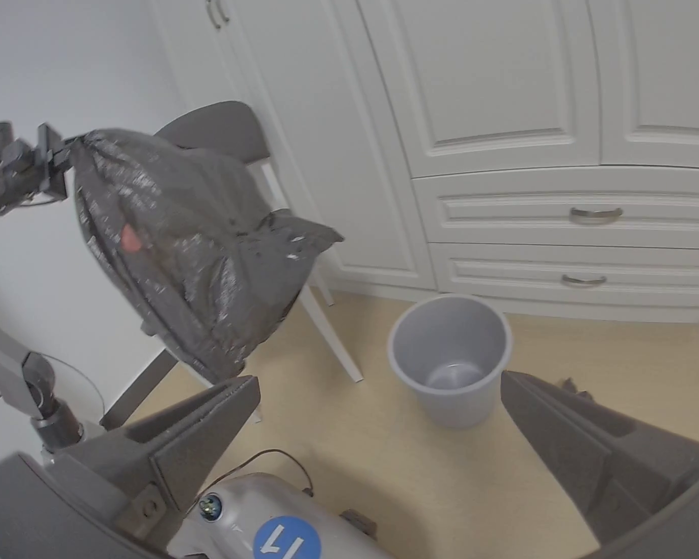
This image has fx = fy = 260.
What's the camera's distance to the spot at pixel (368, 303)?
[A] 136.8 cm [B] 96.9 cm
[B]
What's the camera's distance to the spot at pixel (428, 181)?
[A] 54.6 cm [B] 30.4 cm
[A]
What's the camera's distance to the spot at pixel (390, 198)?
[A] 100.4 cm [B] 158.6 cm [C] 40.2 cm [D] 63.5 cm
[D]
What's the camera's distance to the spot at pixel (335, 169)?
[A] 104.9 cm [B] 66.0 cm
[B]
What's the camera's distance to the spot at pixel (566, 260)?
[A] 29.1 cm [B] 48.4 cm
[B]
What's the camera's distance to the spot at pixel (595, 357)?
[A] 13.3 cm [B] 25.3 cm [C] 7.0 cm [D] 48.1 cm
[D]
